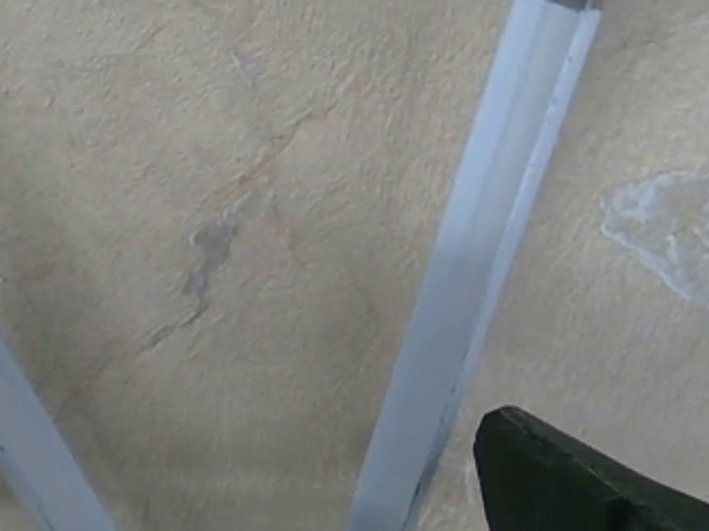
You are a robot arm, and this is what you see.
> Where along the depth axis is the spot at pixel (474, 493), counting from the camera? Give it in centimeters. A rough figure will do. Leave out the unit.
17
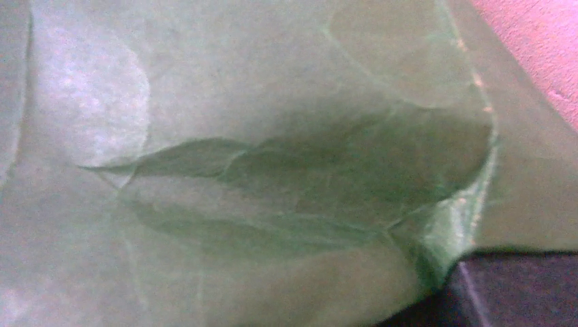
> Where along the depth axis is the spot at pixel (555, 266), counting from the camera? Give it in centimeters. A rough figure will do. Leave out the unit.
4
